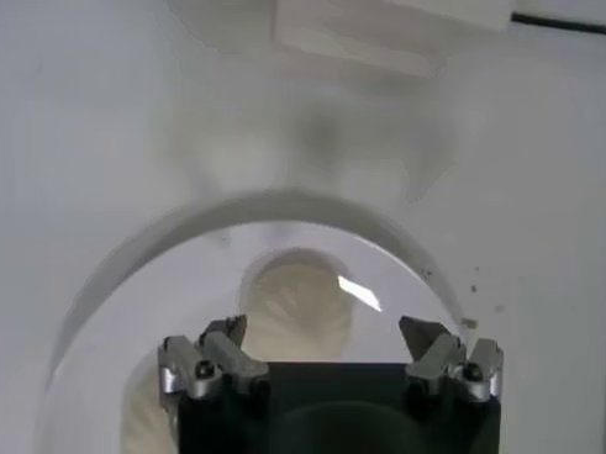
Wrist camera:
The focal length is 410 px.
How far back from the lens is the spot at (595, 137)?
Estimated at 38.4 cm.
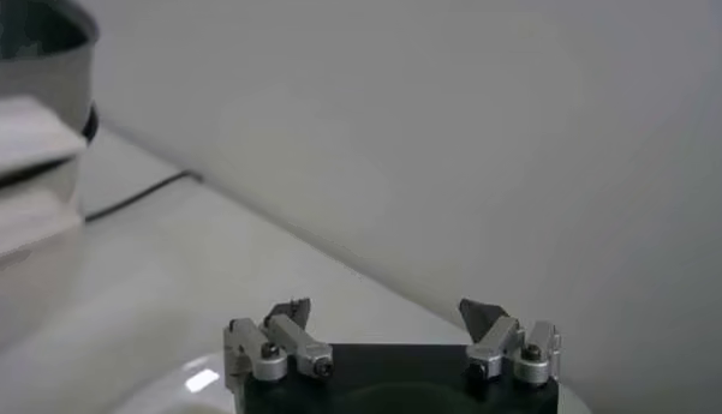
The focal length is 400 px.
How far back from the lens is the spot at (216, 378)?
Estimated at 30.8 cm.
